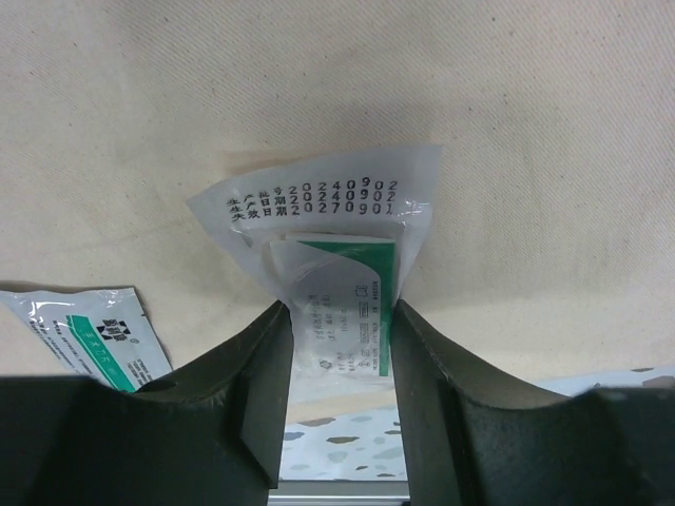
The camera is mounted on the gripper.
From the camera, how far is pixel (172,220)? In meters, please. approximately 0.119 meters
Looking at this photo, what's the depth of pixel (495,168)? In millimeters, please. approximately 107 millimeters
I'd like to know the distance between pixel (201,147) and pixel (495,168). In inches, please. approximately 2.9 inches
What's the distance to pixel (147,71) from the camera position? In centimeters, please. approximately 8.8 centimeters
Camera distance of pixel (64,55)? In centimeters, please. approximately 8.6 centimeters
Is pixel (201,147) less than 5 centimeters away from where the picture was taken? no
